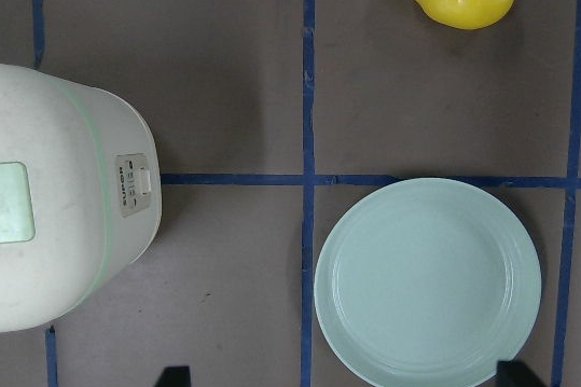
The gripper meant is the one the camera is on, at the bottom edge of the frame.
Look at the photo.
> How far does the pale green rectangular button at (x=4, y=181) sit from the gripper fingertips (cm)? Round it.
Approximately 22cm.
